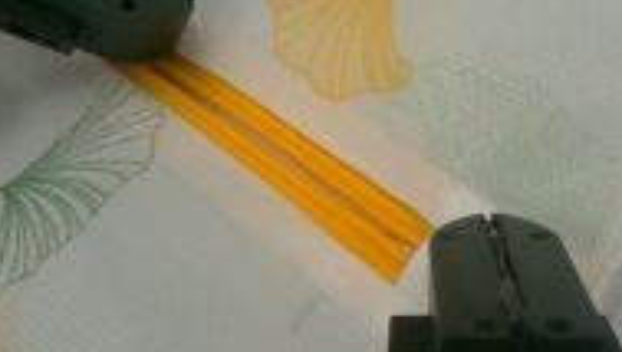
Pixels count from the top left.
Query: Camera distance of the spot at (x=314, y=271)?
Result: I'd estimate 125 mm.
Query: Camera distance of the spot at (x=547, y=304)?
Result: I'd estimate 72 mm.
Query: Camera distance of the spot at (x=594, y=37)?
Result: I'd estimate 118 mm.
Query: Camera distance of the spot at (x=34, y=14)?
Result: I'd estimate 141 mm.
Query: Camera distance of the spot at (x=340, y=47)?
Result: I'd estimate 139 mm.
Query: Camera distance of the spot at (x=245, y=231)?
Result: I'd estimate 134 mm.
